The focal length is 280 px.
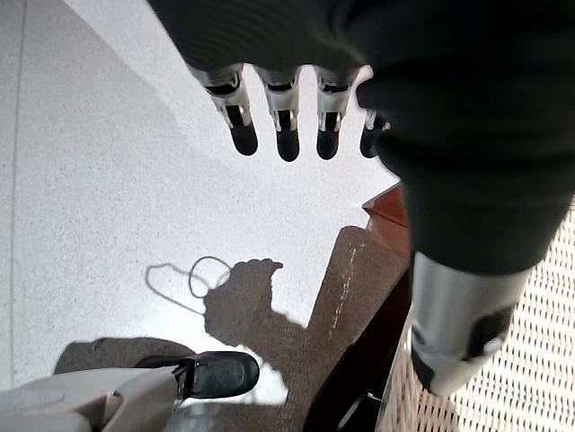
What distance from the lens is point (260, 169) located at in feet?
2.000

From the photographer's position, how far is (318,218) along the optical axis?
24.05 inches

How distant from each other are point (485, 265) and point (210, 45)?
85 mm

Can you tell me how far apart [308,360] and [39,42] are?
0.838 metres

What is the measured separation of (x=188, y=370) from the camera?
1.407 ft

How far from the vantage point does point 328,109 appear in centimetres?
16.6

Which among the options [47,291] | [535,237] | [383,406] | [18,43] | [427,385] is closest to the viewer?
[535,237]

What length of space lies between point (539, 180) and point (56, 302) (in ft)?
1.969

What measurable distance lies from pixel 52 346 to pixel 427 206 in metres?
0.582

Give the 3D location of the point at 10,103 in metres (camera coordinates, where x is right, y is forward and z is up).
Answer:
(-0.531, 0.521, 0.240)

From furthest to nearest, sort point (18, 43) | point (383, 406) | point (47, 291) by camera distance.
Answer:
point (18, 43)
point (47, 291)
point (383, 406)

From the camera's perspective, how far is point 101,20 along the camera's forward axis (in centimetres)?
62.1

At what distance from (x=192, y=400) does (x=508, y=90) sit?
0.556 meters

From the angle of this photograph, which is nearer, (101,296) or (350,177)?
(101,296)

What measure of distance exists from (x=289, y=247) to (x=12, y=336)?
466 mm

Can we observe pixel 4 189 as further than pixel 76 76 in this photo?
No

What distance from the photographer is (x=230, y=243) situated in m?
0.549

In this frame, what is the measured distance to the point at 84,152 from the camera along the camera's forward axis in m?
0.530

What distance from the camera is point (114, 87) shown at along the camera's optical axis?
0.581 meters

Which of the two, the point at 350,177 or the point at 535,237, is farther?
the point at 350,177

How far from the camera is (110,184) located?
524mm

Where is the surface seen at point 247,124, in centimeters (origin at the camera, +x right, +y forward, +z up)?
(-2.6, 15.5, 5.9)

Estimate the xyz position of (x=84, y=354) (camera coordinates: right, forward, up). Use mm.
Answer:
(-330, 446, -192)
